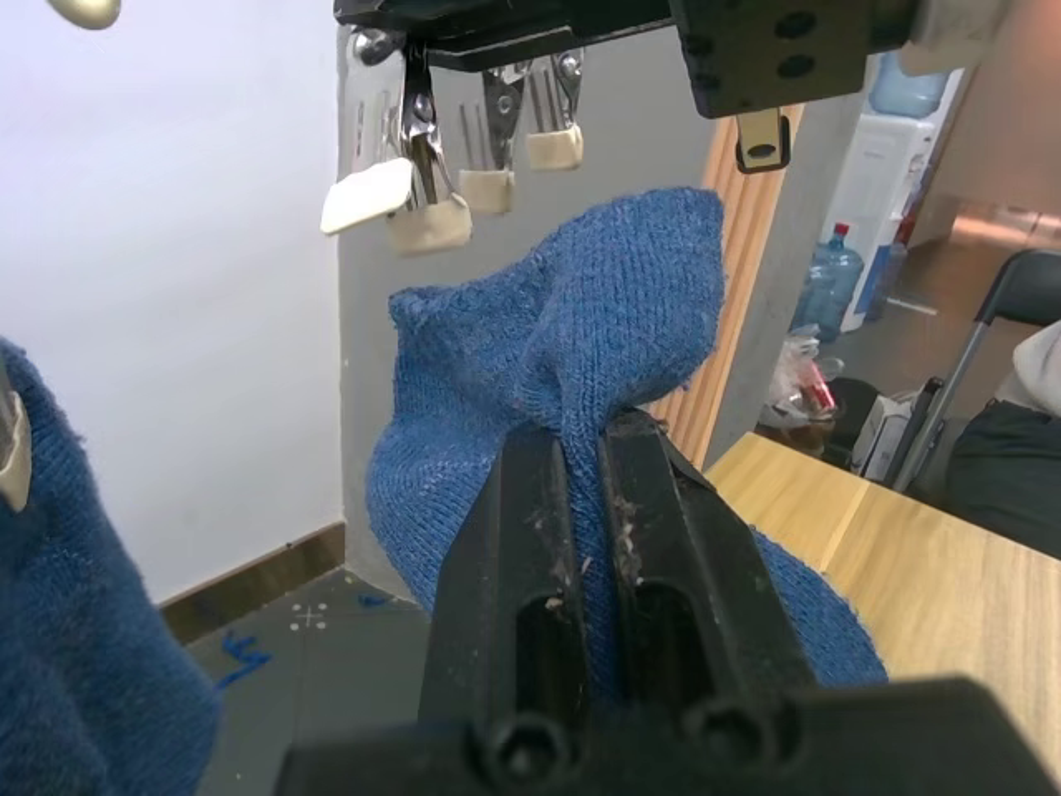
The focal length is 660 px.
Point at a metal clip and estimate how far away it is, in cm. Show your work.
Pixel: (765, 136)
Opposite edges: (738, 140), (789, 140)
Span in the image = 789 − 738 = 51 px
Real span ≈ 1.1 cm
Distance from the camera = focal length × real span / span in the image = 660 × 1.1 / 51 = 14.2 cm
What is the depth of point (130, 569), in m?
0.16
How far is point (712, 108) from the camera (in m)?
0.12
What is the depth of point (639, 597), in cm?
6.5
